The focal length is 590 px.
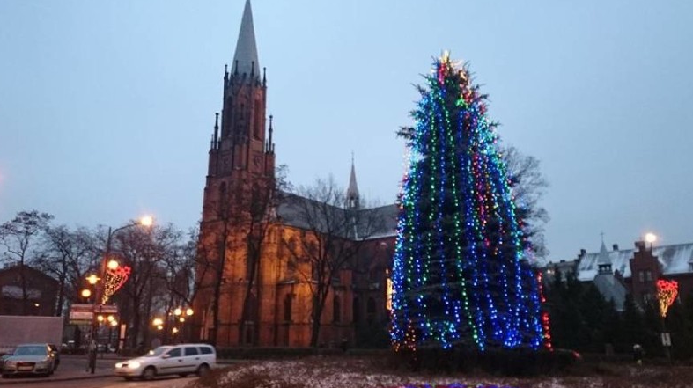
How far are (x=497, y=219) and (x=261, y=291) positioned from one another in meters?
45.3

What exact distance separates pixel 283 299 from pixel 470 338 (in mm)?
45519

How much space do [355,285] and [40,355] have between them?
4451 cm

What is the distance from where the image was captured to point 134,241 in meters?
53.2

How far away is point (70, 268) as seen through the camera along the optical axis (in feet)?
199

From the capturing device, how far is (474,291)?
65.9 feet

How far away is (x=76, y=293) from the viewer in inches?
2358

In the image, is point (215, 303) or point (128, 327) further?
point (128, 327)

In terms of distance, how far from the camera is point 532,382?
16625 millimetres

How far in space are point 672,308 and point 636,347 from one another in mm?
10786

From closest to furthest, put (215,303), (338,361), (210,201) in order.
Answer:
(338,361) → (215,303) → (210,201)

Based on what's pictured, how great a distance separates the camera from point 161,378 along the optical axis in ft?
84.6

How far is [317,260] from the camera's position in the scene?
50625mm

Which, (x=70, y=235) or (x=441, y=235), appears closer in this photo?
(x=441, y=235)

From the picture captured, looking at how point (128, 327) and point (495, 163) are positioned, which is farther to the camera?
point (128, 327)

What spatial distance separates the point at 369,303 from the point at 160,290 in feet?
92.2

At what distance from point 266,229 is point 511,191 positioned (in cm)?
3177

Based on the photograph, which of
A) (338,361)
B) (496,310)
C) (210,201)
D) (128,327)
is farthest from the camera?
(128,327)

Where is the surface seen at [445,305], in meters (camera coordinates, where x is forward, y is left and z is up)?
(20.42, -3.41, -3.87)

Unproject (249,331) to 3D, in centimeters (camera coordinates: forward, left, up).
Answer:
(6297, 1031, -1463)

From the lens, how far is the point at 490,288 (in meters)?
20.3

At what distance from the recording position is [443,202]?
2146 cm

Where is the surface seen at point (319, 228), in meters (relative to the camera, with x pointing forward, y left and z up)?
(58.90, 2.72, -3.42)
